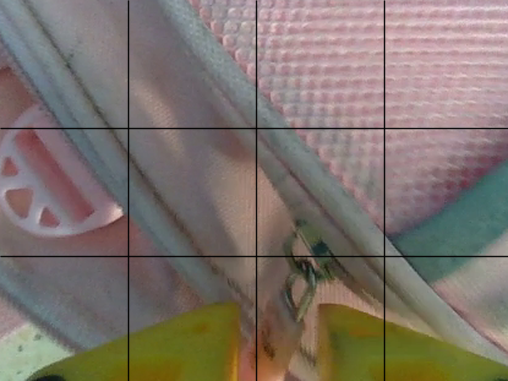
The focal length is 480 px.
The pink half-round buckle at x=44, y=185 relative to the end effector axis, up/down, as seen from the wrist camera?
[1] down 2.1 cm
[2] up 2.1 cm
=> 2
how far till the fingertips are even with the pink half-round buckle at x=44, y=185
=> 1.9 cm
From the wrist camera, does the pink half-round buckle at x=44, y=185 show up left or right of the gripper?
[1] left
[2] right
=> 1
